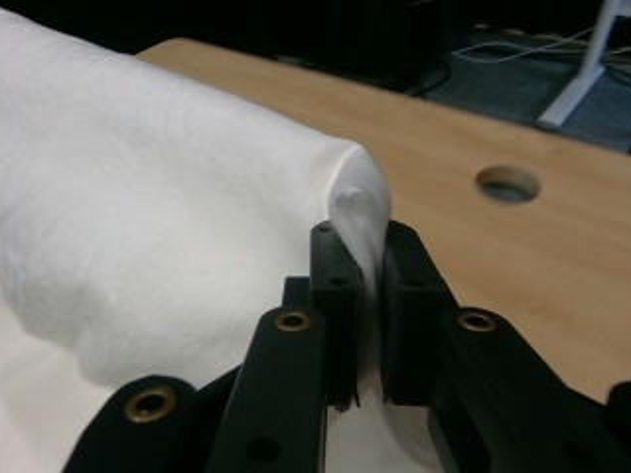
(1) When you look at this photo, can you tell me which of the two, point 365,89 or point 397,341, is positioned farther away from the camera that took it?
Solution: point 365,89
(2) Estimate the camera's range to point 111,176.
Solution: ~16.7 cm
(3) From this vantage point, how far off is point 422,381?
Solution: ~7.7 cm
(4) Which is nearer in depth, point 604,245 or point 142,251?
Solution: point 142,251
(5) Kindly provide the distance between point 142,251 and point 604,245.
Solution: ~29.1 cm
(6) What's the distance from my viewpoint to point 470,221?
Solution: ~31.7 cm
